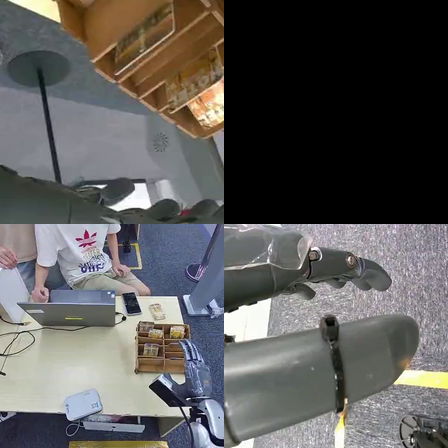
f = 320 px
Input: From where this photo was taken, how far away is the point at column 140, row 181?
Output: It's roughly 4028 millimetres from the lens.
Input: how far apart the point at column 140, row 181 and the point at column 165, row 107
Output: I'd say 3841 millimetres.
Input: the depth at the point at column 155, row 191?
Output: Its depth is about 3953 millimetres.
